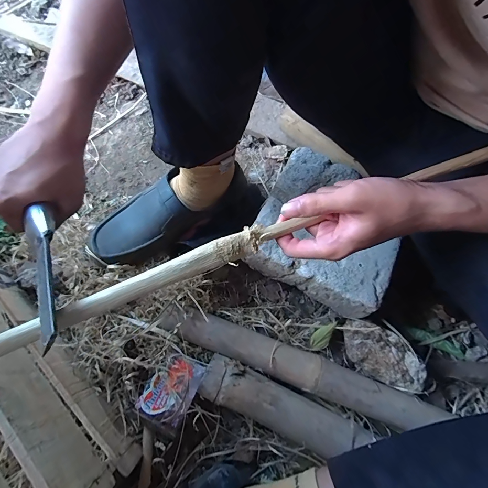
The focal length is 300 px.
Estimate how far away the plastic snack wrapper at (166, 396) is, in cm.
40.9
